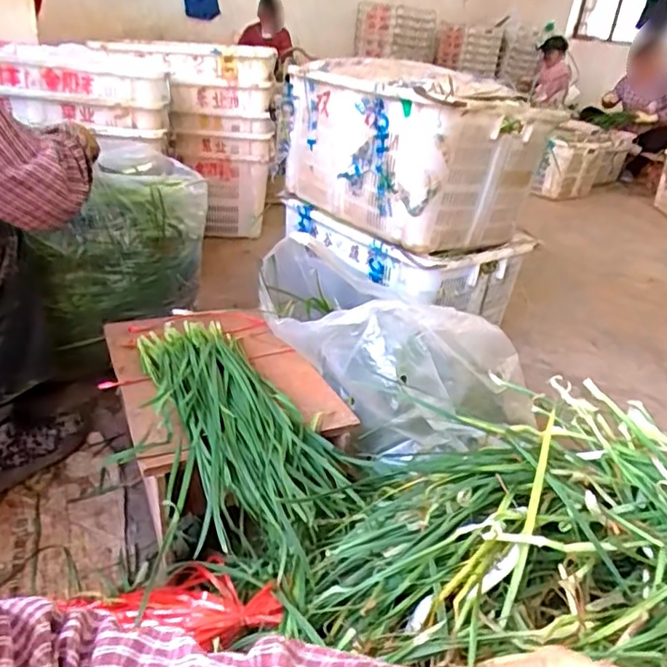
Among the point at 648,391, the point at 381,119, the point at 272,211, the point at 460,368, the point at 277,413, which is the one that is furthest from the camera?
the point at 272,211

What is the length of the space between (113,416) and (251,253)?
1.169 m

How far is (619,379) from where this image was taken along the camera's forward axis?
5.785 ft

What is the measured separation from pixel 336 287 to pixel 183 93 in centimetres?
94.0

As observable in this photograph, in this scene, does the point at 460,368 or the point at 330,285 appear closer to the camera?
the point at 460,368

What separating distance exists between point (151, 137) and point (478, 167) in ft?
2.737

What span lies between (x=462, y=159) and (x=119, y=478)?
988 millimetres

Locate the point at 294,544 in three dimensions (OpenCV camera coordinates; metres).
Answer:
(-0.050, 0.273, 0.742)

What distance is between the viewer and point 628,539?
0.586m

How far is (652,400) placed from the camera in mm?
1722

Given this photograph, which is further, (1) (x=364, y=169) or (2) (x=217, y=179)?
(2) (x=217, y=179)

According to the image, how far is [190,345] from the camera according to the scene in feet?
3.302

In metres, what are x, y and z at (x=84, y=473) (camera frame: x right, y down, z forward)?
(-0.488, 0.275, 1.124)

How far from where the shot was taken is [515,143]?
1.355 meters

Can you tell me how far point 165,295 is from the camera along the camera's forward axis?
1320mm

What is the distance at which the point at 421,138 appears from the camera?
4.069 ft

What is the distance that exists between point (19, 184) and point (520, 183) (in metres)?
1.128

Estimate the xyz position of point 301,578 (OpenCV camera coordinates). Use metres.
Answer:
(-0.041, 0.312, 0.730)

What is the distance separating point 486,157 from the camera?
4.330 ft

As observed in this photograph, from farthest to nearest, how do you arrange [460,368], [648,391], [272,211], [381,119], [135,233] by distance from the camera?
[272,211] → [648,391] → [381,119] → [135,233] → [460,368]

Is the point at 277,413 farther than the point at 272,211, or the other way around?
the point at 272,211

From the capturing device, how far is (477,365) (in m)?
1.021

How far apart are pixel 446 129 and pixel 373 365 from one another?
595mm
